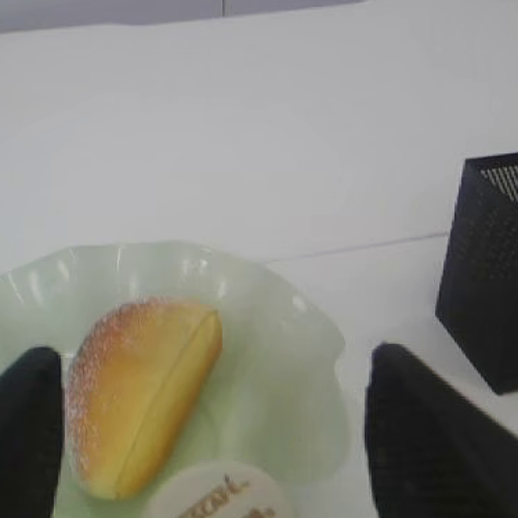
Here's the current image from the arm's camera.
1. Toward which side of the frame must the bread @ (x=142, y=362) be moved to get to the white cap @ (x=223, y=517)? Say left or right.
right
2. Tell me whether the white cap @ (x=223, y=517) has to head closer to the camera or farther from the camera to reach the bread.
farther
